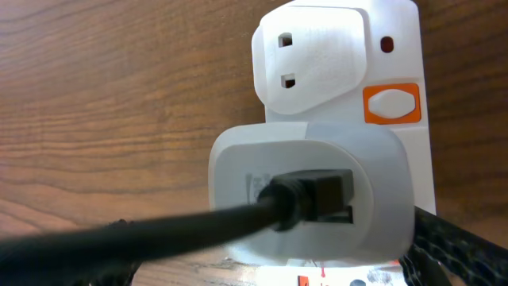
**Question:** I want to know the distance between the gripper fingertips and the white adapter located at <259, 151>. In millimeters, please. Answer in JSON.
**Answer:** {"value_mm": 33}

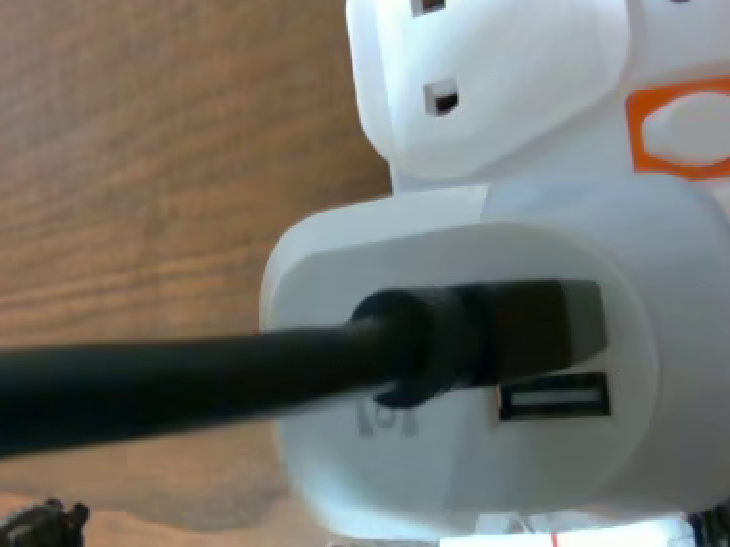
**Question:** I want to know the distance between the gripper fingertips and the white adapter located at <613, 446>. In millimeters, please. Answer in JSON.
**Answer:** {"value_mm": 41}

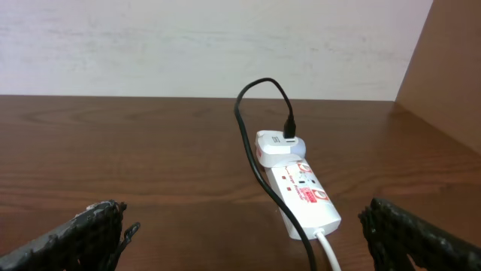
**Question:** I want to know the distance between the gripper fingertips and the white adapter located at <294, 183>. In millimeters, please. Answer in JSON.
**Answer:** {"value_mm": 250}

